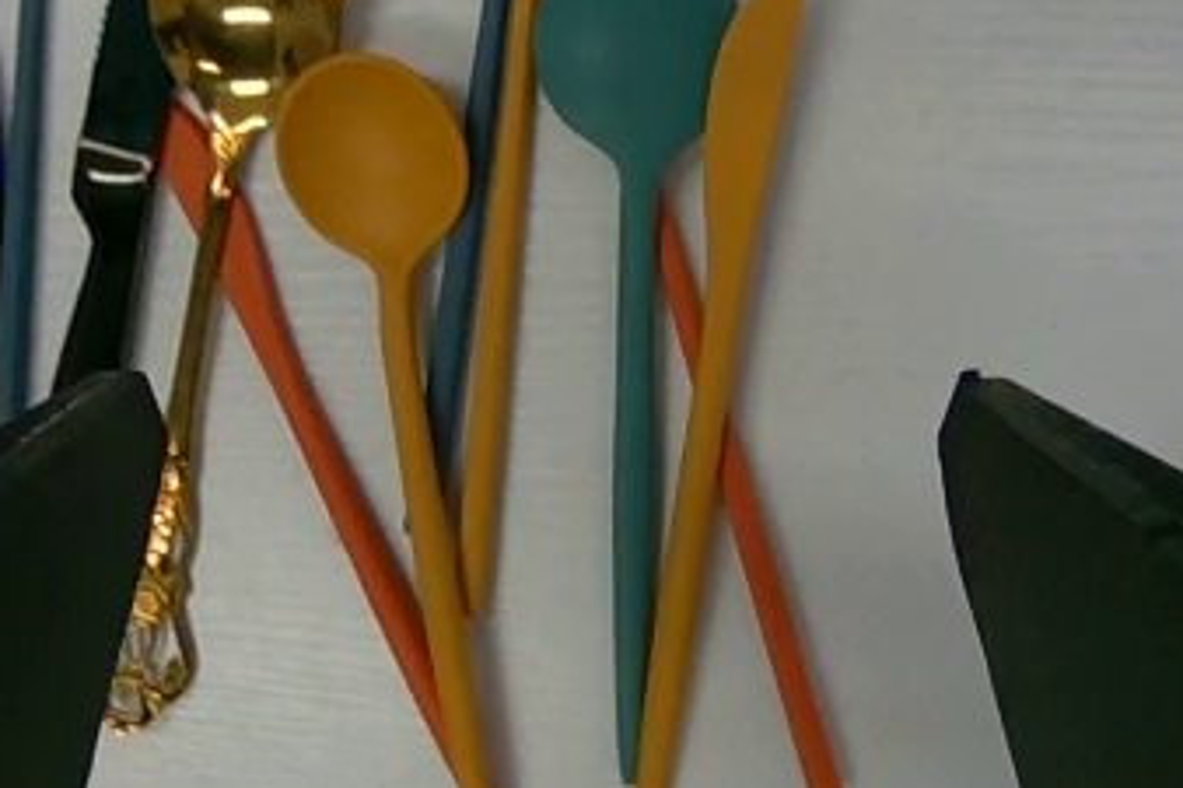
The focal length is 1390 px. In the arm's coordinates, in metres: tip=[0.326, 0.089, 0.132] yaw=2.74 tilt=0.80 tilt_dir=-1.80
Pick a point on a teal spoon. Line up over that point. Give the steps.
Teal spoon: at (635, 15)
Where the gripper would land: (669, 269)
Offset right in the picture ≈ -0.006 m
Offset up in the picture ≈ 0.050 m
Picture right, in the arm's axes = (cos(yaw), sin(yaw)) = (cos(2.74), sin(2.74)) = (-0.920, 0.391)
Picture up, in the arm's axes = (-sin(yaw), cos(yaw)) = (-0.391, -0.920)
Move = offset right × picture right + offset up × picture up = -0.006 × (-0.920, 0.391) + 0.050 × (-0.391, -0.920) = (-0.014, -0.048) m
Target = tip + move = (0.326, 0.089) + (-0.014, -0.048) = (0.312, 0.041) m
Length of the move = √((-0.014)² + (-0.048)²) = 0.050 m
Lined up before moving (within 0.02 m)? 0.050 ≥ 0.02, so no
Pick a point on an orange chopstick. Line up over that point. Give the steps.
Orange chopstick: at (680, 285)
Where the gripper would land: (669, 269)
Offset right in the picture ≈ 0.002 m
Offset up in the picture ≈ -0.003 m
Picture right, in the arm's axes = (cos(yaw), sin(yaw)) = (cos(2.74), sin(2.74)) = (-0.920, 0.391)
Picture up, in the arm's axes = (-sin(yaw), cos(yaw)) = (-0.391, -0.920)
Move = offset right × picture right + offset up × picture up = 0.002 × (-0.920, 0.391) + (-0.003) × (-0.391, -0.920) = (-0.001, 0.004) m
Target = tip + move = (0.326, 0.089) + (-0.001, 0.004) = (0.325, 0.093) m
Length of the move = √((-0.001)² + 0.004²) = 0.004 m
Lined up before moving (within 0.02 m)? 0.004 < 0.02, so yes
